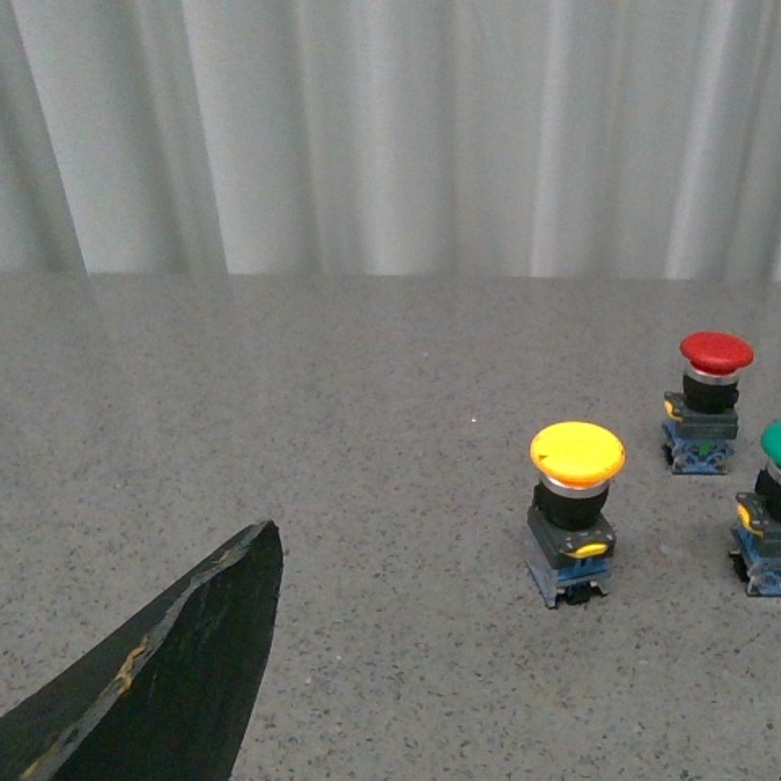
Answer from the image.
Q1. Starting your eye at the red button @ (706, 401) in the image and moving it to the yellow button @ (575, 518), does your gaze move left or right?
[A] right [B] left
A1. B

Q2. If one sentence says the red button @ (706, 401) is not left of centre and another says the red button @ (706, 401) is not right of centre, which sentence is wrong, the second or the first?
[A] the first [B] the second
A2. B

